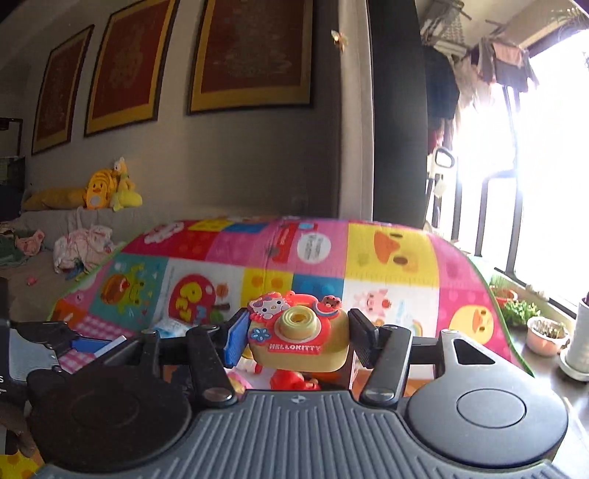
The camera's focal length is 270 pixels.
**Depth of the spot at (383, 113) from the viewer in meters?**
0.92

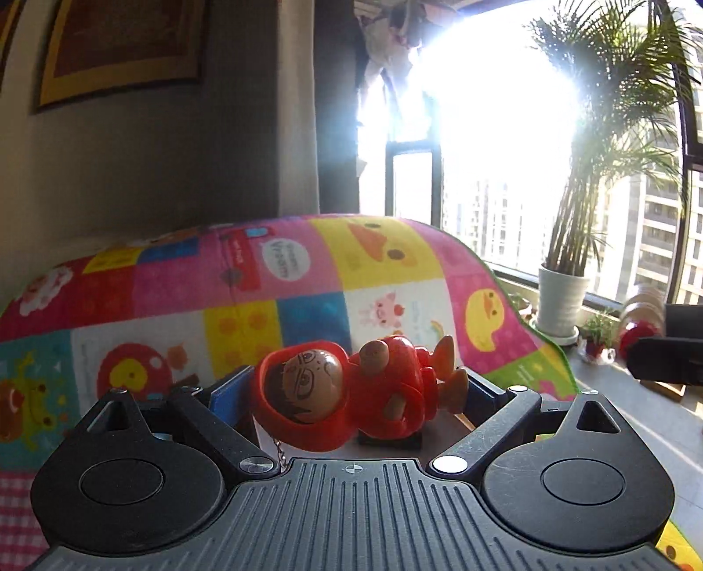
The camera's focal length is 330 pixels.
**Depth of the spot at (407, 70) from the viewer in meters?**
1.92

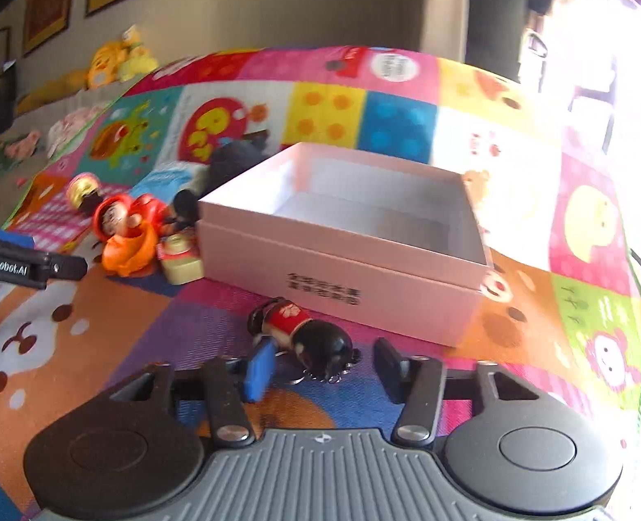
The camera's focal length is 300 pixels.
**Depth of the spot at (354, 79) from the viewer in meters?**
0.37

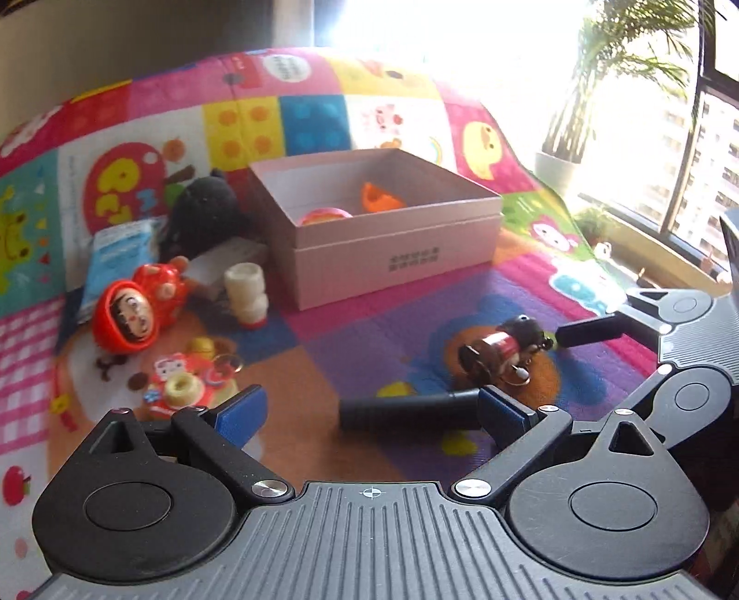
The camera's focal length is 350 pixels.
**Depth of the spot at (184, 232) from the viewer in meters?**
0.28

